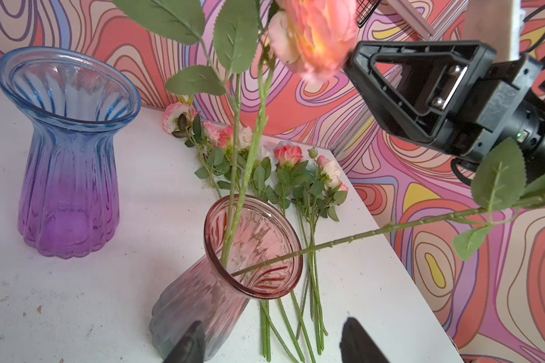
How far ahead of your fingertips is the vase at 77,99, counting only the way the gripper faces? Around 20.9 cm
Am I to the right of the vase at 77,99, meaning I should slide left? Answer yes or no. Yes
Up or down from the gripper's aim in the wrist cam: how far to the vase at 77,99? Up 5.1 cm
